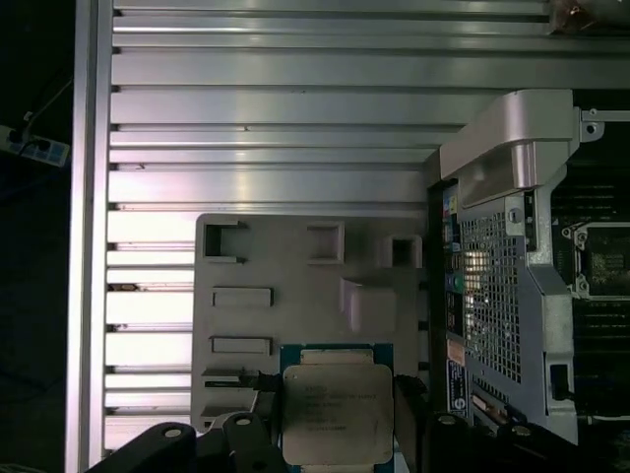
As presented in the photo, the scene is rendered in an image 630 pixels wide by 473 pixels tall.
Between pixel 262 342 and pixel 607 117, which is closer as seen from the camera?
pixel 607 117

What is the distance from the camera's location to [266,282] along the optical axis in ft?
1.235

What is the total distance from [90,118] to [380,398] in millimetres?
391

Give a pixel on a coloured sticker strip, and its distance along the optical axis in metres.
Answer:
(452, 285), 0.355 metres

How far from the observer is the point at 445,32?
15.82 inches

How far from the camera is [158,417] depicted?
0.375 meters

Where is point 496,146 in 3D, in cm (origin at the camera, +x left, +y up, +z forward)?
(-11.3, 5.9, 23.9)

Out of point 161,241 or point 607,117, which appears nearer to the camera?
point 607,117

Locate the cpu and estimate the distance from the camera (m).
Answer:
[336,411], 0.150 m

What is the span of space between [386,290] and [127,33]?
0.370 metres

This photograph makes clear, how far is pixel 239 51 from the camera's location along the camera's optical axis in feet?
1.294

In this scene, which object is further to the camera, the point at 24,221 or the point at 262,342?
the point at 24,221

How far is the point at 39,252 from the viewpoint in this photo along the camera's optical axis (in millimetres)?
1191

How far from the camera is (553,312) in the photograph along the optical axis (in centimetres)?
21.7

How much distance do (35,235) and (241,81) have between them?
112.9cm

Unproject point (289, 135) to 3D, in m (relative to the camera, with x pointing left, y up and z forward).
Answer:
(0.024, 0.107, 0.391)

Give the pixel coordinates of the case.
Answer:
(512, 148)

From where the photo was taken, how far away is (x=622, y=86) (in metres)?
0.406

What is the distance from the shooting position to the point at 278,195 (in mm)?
387

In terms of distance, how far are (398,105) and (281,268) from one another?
0.662ft
